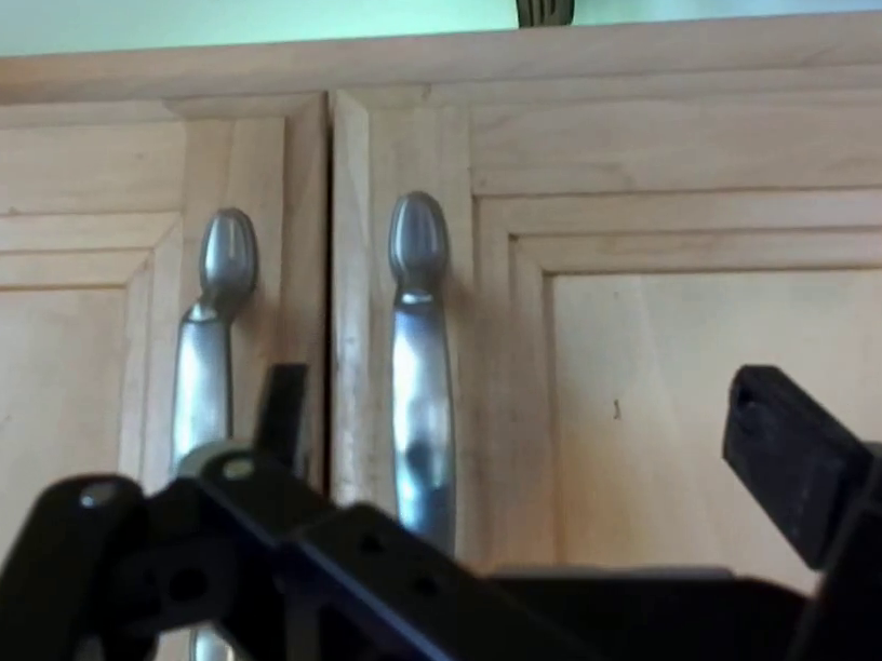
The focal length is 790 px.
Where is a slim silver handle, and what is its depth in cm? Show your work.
Location: (421, 372)
Edge pixels: (392, 374), (450, 373)
Span in the image = sqrt((450 - 392)**2 + (374 - 373)**2) = 58 px
Real span ~ 1.3 cm
Distance from the camera = focal length * real span / span in the image = 790 * 1.3 / 58 = 17.7 cm
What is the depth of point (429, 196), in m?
0.209
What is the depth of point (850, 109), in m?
0.207
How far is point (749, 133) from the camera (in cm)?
20.8
